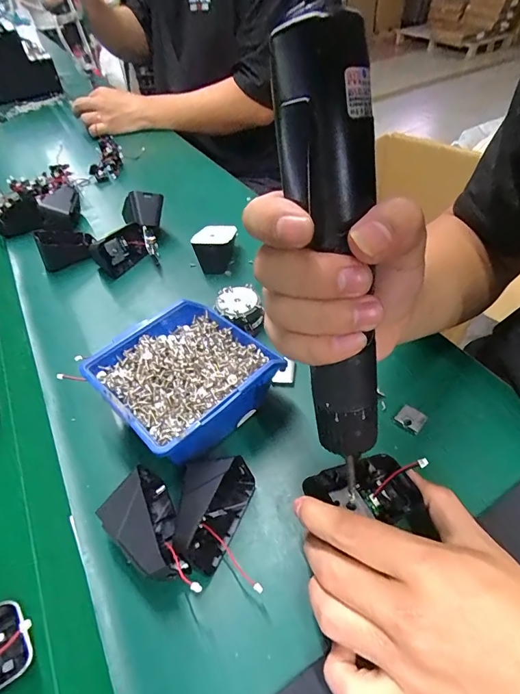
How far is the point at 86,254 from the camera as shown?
1.654 ft

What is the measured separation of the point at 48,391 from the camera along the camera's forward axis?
1.187ft

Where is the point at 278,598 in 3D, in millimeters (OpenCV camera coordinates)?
(11, 154, 244)

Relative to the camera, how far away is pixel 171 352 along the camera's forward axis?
32.7cm

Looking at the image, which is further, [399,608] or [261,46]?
[261,46]

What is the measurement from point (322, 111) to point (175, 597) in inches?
10.68

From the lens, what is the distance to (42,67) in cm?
102.1

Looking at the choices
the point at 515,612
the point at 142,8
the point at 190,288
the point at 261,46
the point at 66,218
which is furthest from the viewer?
the point at 142,8

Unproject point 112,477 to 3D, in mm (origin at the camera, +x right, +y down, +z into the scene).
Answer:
(-114, 100, 307)

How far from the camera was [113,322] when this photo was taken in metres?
0.427

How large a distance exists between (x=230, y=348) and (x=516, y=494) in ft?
0.752

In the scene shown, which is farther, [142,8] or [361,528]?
[142,8]

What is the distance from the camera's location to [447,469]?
295mm

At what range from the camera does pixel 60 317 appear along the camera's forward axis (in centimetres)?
42.3

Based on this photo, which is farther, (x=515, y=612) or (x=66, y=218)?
(x=66, y=218)

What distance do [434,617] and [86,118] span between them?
927 mm

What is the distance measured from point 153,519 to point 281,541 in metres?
0.089

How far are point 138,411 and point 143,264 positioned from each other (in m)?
0.252

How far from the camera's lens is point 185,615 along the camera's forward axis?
0.240 m

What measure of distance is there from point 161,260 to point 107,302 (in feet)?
0.276

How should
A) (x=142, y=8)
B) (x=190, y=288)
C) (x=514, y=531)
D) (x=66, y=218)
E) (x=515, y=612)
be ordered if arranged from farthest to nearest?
(x=142, y=8), (x=66, y=218), (x=190, y=288), (x=514, y=531), (x=515, y=612)

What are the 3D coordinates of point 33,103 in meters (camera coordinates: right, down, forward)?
(-0.590, -0.635, 1.038)

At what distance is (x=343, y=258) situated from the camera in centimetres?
16.4
